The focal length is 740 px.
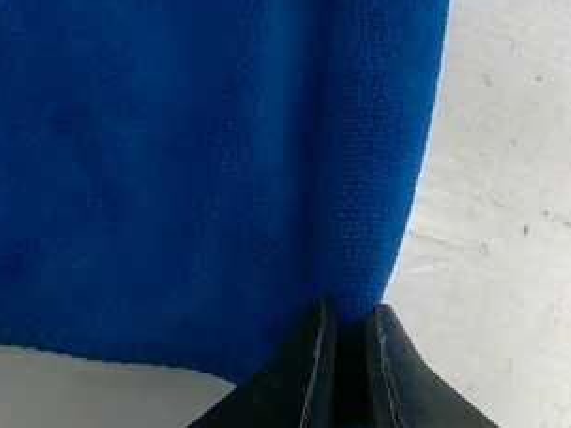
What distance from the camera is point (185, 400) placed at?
0.174m

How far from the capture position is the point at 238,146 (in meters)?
0.168

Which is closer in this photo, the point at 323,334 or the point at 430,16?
the point at 323,334

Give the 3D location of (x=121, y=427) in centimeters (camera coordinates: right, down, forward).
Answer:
(-3.7, 4.8, 17.0)

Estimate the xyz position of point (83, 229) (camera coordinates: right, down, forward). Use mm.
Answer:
(-43, 3, 165)

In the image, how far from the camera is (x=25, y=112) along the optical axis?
0.165 meters

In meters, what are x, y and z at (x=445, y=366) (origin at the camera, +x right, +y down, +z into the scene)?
(0.042, 0.040, 0.191)

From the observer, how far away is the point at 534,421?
198mm

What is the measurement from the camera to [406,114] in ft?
0.522

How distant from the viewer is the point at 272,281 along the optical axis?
165 millimetres

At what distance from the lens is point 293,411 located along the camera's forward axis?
90 millimetres

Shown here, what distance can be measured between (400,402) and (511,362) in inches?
4.58

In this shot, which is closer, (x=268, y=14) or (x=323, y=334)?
(x=323, y=334)

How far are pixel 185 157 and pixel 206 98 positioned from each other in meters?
0.014

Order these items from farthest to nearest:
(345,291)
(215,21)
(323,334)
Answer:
1. (215,21)
2. (345,291)
3. (323,334)

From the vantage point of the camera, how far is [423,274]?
0.625 ft

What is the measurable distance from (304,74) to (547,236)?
8.4 centimetres

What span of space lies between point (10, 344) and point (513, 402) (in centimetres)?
12.7

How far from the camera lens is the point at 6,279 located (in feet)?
0.531

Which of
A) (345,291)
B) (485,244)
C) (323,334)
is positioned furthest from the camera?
(485,244)

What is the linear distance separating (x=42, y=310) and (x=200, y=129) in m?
0.052

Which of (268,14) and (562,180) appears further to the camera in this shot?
(562,180)

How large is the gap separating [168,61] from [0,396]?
3.21 inches
